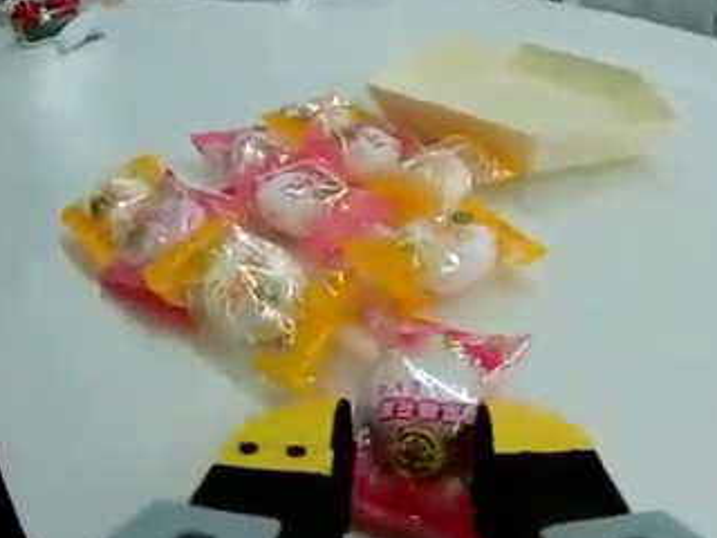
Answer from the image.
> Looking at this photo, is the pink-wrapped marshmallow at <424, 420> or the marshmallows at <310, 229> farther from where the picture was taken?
marshmallows
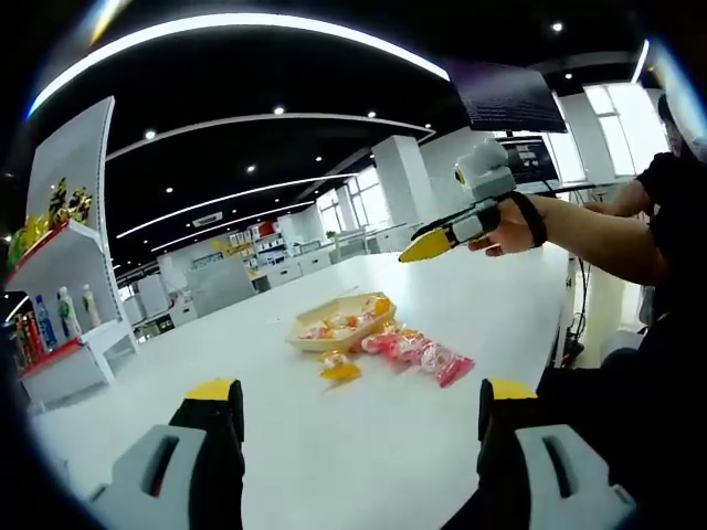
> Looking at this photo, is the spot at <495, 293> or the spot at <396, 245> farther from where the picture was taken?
spot at <396, 245>
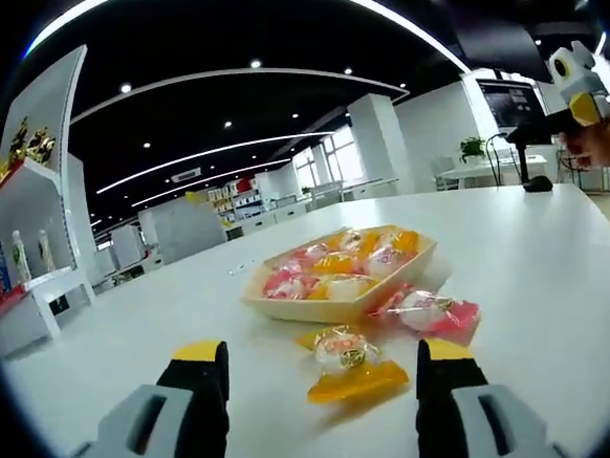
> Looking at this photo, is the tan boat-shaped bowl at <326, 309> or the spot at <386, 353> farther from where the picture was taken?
tan boat-shaped bowl at <326, 309>
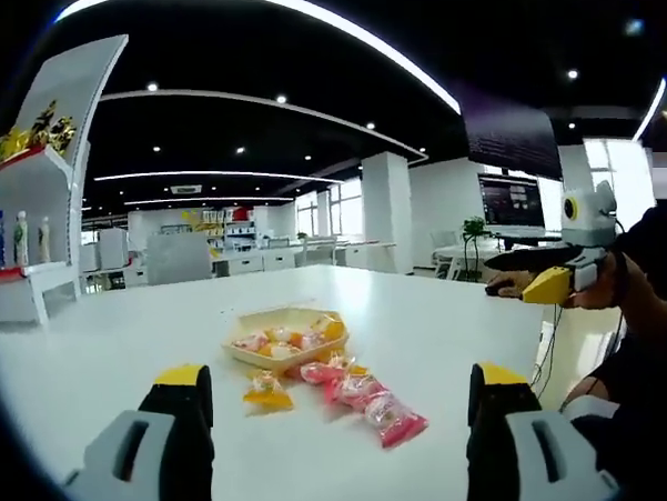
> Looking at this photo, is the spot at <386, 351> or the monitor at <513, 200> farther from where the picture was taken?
monitor at <513, 200>
